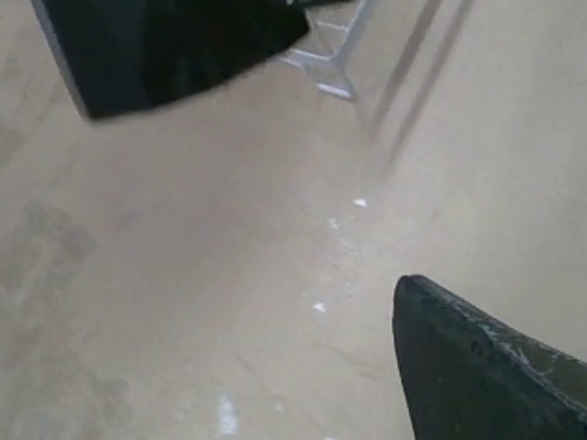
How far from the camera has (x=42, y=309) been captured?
52.2 centimetres

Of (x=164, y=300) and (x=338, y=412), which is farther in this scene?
(x=164, y=300)

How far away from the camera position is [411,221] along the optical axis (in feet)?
1.50

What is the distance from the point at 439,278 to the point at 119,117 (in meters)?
0.26

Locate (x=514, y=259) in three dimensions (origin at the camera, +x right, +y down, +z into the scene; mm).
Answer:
(124, 22, 429)

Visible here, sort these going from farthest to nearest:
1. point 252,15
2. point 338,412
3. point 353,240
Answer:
1. point 353,240
2. point 338,412
3. point 252,15

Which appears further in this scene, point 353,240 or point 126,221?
point 126,221

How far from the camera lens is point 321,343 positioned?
0.45m

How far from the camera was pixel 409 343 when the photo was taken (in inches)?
5.56

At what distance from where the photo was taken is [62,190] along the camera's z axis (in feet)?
1.83

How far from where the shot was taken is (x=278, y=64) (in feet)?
1.75

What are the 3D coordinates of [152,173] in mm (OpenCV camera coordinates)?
(-105, -35, 533)

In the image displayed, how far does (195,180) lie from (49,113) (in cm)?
16.5

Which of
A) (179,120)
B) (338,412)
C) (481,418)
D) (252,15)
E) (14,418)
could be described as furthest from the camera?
(179,120)

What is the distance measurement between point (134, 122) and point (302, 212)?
165 millimetres

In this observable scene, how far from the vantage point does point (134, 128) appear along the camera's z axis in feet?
1.82

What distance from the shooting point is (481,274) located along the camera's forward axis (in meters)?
0.43

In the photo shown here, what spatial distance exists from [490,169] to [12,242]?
357 millimetres

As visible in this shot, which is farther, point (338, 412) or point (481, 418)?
point (338, 412)

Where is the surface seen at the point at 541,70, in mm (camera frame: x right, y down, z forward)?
(152, -93, 464)

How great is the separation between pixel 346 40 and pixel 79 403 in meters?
0.31

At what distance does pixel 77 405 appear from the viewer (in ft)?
1.59

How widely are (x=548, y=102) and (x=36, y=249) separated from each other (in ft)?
1.23
